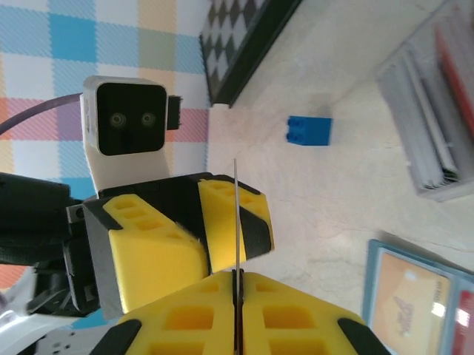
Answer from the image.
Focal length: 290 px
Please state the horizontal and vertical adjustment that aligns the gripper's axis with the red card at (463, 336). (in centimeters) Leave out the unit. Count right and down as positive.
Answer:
(16.3, 12.1)
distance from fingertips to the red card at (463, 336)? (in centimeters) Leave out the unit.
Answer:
21.4
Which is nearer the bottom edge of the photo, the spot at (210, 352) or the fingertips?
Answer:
the spot at (210, 352)
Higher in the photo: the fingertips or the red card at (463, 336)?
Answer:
the fingertips
